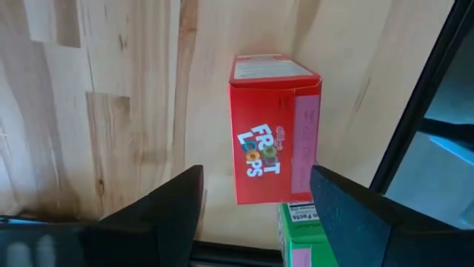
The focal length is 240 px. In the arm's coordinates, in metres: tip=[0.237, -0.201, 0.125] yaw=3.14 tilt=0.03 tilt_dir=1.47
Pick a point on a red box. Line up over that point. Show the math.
Red box: pixel (264, 141)
Spot straight below the gripper: (258, 161)
Offset right in the image ≈ 0.003 m
Offset up in the image ≈ 0.012 m
Image right, in the arm's axes = (cos(yaw), sin(yaw)) = (cos(3.14), sin(3.14)) = (-1.000, 0.002)
Image up, in the arm's axes = (-sin(yaw), cos(yaw)) = (-0.002, -1.000)
Move = offset right × image right + offset up × image up = 0.003 × (-1.000, 0.002) + 0.012 × (-0.002, -1.000) = (-0.003, -0.012) m
Goal = tip + move = (0.237, -0.201) + (-0.003, -0.012) = (0.234, -0.213) m
Distance to move = √((-0.003)² + (-0.012)²) = 0.012 m
Lined up before moving (within 0.02 m)? 0.012 < 0.02, so yes
